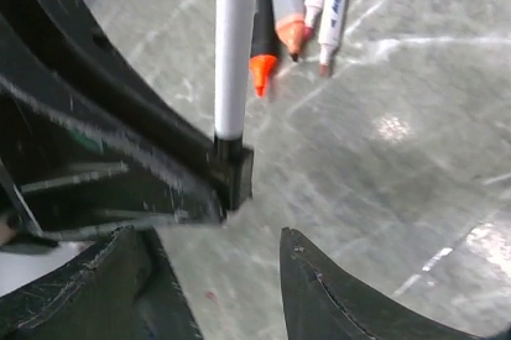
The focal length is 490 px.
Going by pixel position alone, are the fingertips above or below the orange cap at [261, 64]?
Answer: Below.
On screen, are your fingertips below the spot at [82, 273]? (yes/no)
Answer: No.
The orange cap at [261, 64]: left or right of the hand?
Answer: Right.
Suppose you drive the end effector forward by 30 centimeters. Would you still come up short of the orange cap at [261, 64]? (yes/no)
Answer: No.
